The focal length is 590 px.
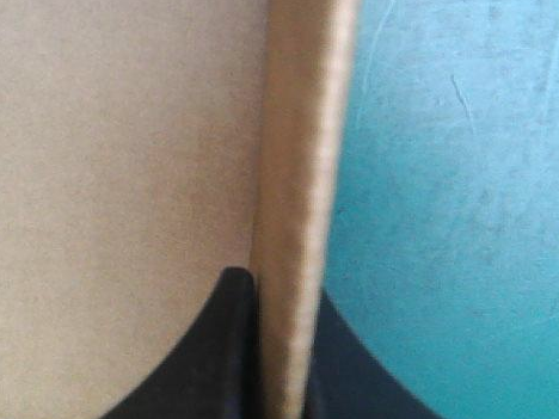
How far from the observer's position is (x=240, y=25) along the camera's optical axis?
0.513 ft

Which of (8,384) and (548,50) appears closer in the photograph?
(548,50)

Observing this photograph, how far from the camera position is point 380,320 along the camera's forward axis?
18.3cm

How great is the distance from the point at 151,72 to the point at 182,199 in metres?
0.038

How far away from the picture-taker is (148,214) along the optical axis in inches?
6.81

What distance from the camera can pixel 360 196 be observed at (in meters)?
0.172

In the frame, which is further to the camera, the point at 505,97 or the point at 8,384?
the point at 8,384

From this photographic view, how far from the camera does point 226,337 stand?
92 millimetres

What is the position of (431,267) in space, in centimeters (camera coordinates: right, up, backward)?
(4.4, -1.7, -17.7)

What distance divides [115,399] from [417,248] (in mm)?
105

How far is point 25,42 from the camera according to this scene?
16.0cm

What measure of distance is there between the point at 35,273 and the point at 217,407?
12.5cm

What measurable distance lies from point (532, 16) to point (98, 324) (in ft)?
0.498

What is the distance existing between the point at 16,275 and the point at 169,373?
0.386 feet

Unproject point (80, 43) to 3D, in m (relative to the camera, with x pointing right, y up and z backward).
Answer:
(-0.055, 0.046, -0.159)

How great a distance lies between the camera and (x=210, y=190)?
0.170 meters

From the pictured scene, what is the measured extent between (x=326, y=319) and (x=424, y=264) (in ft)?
0.281

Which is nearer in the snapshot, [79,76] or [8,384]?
[79,76]

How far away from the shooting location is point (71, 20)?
0.518 feet

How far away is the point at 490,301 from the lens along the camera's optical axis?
0.588 ft

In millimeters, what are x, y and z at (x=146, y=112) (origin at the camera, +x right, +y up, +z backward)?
(-38, 27, -164)
